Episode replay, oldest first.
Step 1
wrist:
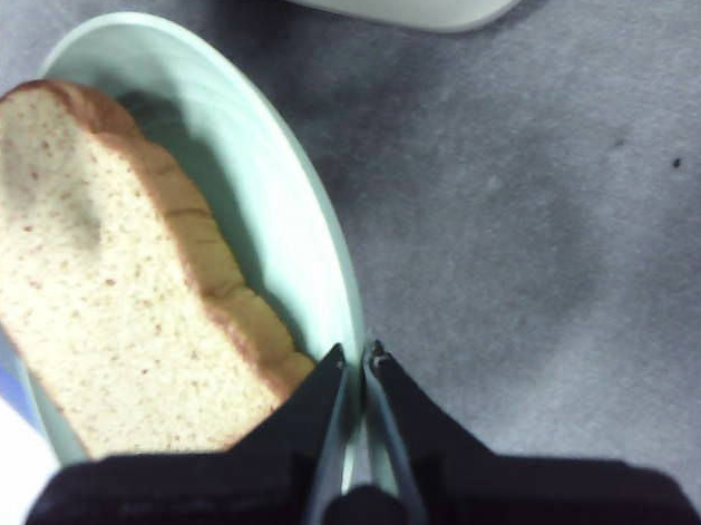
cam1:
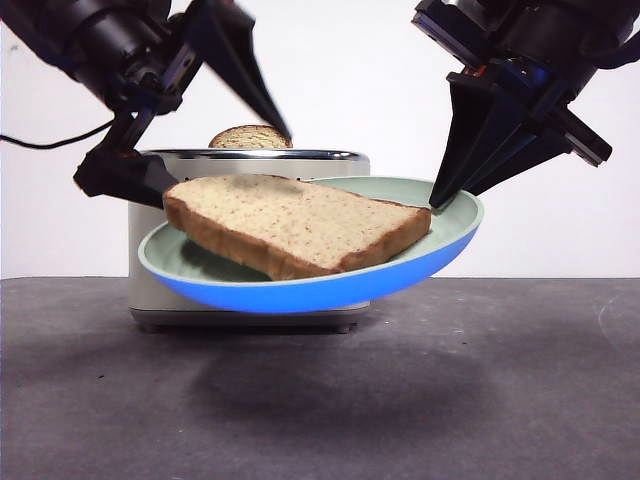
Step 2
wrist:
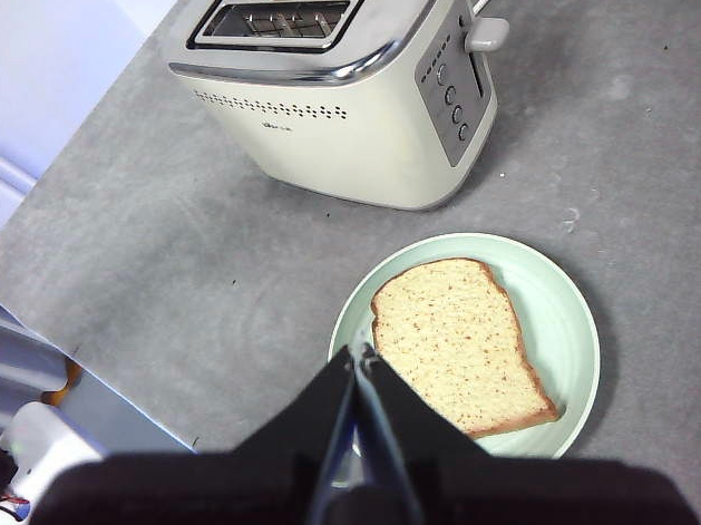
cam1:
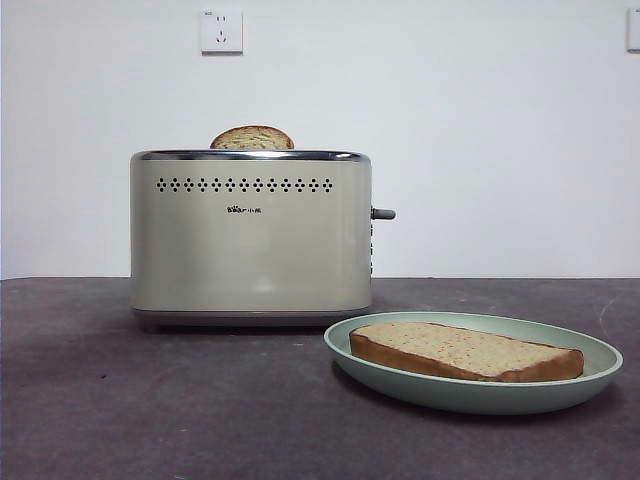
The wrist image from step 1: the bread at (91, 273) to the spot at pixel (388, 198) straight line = 147 mm.
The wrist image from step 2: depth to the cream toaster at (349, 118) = 364 mm.
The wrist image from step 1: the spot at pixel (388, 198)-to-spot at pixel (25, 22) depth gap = 150 mm.
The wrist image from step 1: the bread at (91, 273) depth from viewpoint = 176 mm.
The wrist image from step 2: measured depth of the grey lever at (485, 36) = 369 mm.
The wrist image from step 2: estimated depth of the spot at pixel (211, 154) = 659 mm.
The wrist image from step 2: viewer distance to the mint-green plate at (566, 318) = 366 mm.
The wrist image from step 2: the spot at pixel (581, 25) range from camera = 506 mm.
